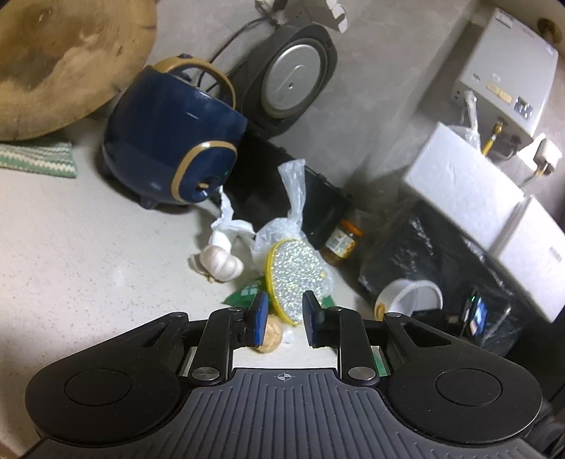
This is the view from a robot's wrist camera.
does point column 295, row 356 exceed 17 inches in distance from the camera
nope
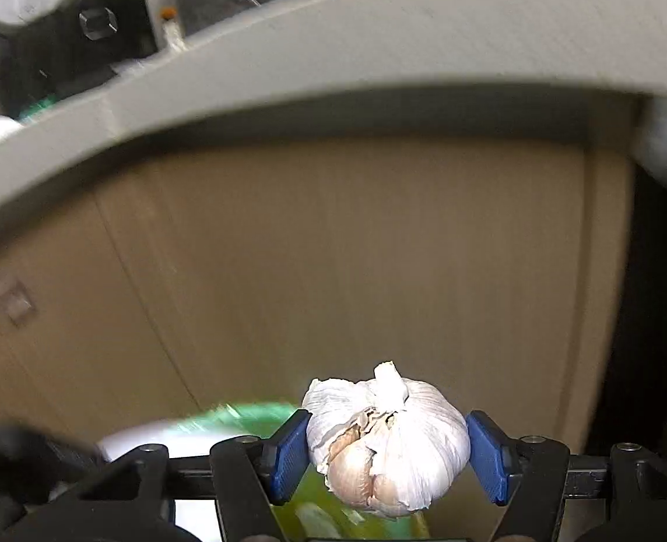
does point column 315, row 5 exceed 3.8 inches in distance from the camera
yep
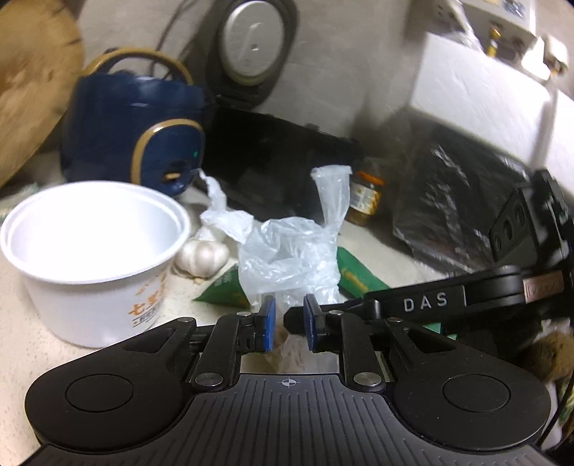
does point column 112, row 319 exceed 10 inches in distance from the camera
nope
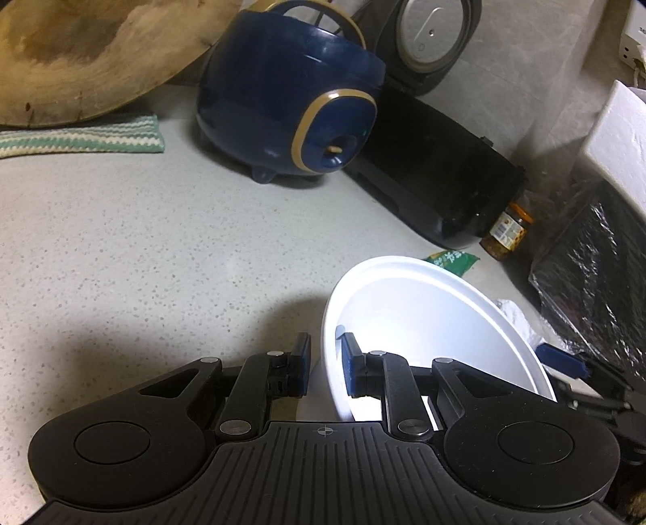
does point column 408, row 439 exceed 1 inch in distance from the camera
yep
